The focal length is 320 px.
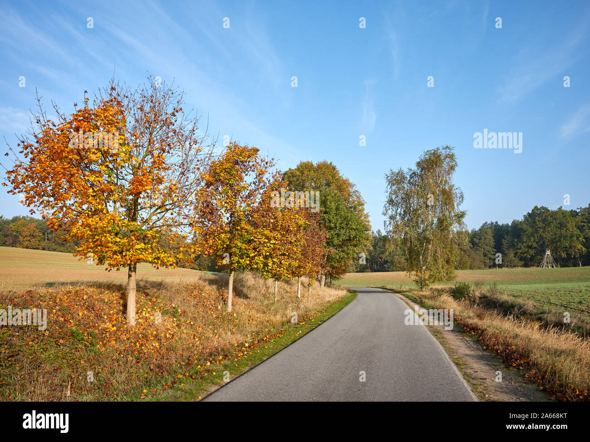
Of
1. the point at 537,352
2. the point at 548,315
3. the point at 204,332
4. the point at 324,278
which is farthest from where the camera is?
the point at 324,278

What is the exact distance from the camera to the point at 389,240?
33.3m

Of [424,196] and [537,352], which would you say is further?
[424,196]

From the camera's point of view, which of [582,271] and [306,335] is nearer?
[306,335]

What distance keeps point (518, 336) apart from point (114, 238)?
528 inches

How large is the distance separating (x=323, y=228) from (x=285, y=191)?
13154 mm

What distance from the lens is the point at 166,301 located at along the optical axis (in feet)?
43.5

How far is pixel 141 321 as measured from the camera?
35.7 ft

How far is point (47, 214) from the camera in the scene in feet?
29.1

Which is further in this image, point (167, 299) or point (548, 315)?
point (548, 315)

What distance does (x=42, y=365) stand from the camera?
744cm

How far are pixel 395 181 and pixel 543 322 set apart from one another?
2080 cm

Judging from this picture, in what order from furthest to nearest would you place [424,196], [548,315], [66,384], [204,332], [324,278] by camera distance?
[324,278] → [424,196] → [548,315] → [204,332] → [66,384]

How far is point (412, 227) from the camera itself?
106ft

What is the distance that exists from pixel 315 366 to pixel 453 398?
328cm

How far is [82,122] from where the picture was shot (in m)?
8.63

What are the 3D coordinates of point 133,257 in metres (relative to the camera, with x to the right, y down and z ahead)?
(-4.63, 1.05, 9.13)

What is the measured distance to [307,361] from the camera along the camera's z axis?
8.66 m

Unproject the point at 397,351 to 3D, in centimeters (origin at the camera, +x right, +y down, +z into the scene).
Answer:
(319, 405, 988)

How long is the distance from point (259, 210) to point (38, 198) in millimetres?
8236

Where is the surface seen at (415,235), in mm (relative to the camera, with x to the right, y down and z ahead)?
(12045, 1412, 31953)

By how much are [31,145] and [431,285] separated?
3851 cm

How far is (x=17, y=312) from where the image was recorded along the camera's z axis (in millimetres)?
8625
